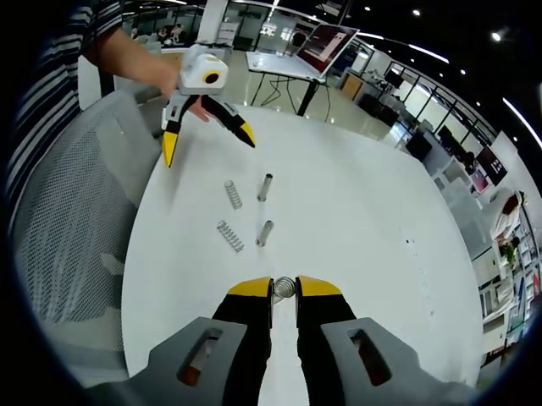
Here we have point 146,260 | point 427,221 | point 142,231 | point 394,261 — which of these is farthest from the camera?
point 427,221

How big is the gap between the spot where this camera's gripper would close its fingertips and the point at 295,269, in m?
0.138

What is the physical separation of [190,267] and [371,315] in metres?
0.299

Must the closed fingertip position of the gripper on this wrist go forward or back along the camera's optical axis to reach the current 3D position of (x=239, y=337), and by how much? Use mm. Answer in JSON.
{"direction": "back", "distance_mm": 78}

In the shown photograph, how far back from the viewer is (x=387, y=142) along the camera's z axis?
3.042m

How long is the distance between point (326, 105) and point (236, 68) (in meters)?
2.050

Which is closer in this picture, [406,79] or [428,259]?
[428,259]

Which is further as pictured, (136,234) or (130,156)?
(130,156)

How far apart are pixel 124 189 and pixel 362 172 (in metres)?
0.577

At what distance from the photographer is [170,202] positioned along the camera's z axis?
258mm

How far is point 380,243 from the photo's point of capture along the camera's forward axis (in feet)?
1.112

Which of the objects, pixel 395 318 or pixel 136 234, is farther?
pixel 395 318

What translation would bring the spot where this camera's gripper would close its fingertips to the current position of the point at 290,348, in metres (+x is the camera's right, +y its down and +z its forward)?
(0.012, 0.137, 0.051)

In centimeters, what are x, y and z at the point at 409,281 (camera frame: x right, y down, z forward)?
(29.6, 18.5, 29.5)

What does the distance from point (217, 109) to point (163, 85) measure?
118mm

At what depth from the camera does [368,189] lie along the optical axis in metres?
0.446

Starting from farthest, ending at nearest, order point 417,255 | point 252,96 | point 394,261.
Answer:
point 252,96, point 417,255, point 394,261

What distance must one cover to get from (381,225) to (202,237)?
37.8 cm

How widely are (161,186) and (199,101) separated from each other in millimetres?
171

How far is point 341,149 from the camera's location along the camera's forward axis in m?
0.533

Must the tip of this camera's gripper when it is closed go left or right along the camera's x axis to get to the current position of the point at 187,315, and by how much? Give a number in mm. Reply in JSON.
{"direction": "left", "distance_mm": 119}

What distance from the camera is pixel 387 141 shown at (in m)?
3.071

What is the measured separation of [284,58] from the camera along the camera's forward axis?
0.622 meters

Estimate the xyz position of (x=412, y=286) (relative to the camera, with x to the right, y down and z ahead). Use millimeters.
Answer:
(303, 197, 288)

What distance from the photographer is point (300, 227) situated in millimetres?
306

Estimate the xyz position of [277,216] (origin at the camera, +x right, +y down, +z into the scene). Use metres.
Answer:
(-0.002, 0.029, 0.306)

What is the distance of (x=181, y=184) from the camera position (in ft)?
0.936
